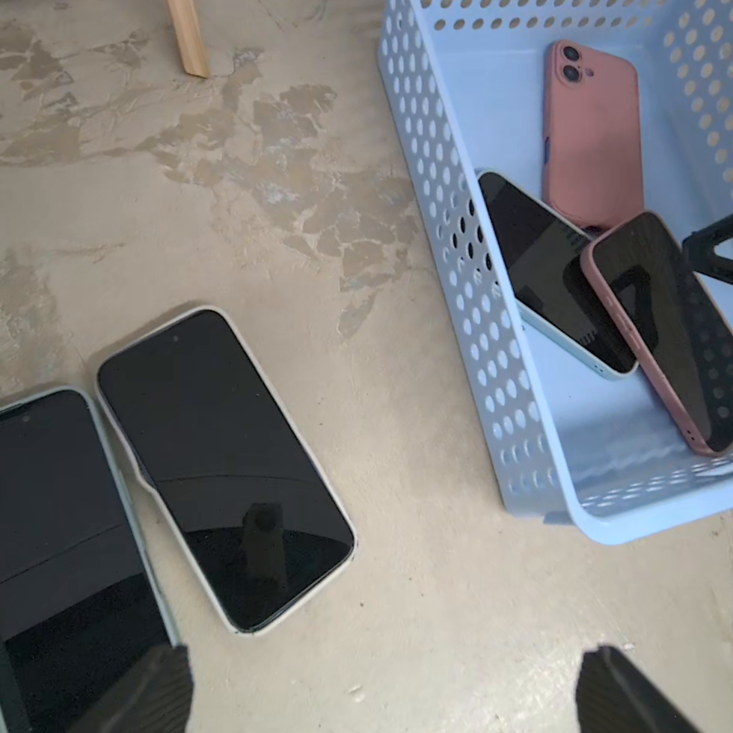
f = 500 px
the box range from camera: 10 inches
the green-cased phone at pixel [44, 556] depth estimate: 9 inches
lens-to-white-cased phone at pixel [224, 470] distance: 10 inches
the white-cased phone at pixel [224, 470] span: 6 inches
the green-cased phone at pixel [44, 556]–the box at pixel [473, 262] distance: 9 inches
